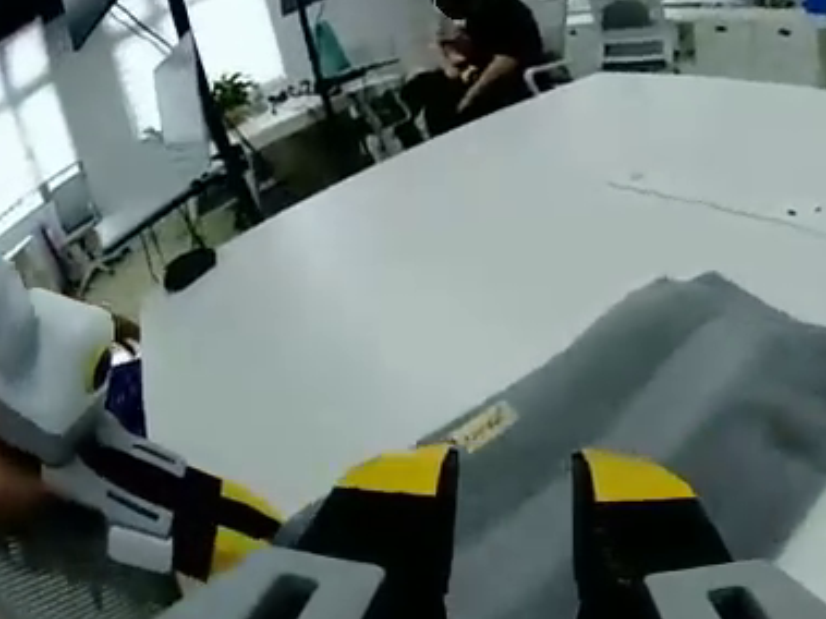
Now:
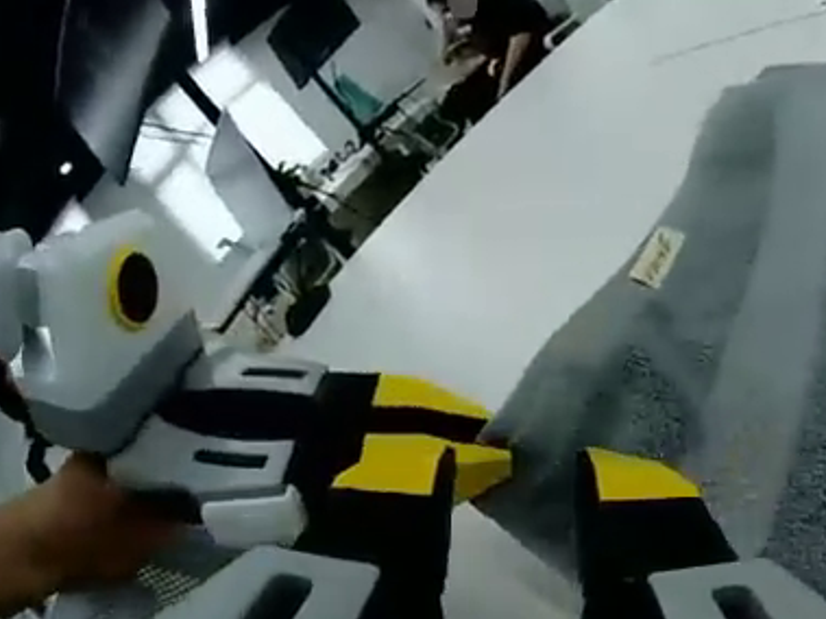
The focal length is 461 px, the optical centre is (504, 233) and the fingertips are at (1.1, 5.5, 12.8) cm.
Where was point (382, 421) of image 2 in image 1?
[224, 510]
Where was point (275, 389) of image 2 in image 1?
[155, 464]
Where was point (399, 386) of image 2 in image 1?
[235, 489]
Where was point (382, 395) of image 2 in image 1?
[225, 491]
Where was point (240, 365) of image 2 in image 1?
[131, 439]
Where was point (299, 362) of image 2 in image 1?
[170, 452]
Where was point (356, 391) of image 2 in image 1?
[208, 483]
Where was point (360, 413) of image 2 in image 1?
[212, 501]
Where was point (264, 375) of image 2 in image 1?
[147, 452]
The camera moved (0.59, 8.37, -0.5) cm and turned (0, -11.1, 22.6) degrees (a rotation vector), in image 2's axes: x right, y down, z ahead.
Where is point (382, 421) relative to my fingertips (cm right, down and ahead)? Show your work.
Match in image 1: (224, 510)
Lens distortion: too large to triangulate
Depth by eye ≈ 14.0 cm
Right of the camera ≈ -4.0 cm
Down from the camera ≈ 6.2 cm
From the fingertips = (right, down, depth) - fingertips = (-4.0, 6.2, 14.0) - (1.1, 5.5, 12.8) = (-5.1, 0.7, 1.2) cm
Between the fingers? no
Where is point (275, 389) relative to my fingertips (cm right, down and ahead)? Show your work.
Match in image 1: (155, 464)
Lens distortion: too large to triangulate
Depth by eye ≈ 14.4 cm
Right of the camera ≈ -8.2 cm
Down from the camera ≈ 5.6 cm
From the fingertips = (right, down, depth) - fingertips = (-8.2, 5.6, 14.4) - (1.1, 5.5, 12.8) = (-9.3, 0.1, 1.6) cm
Between the fingers? no
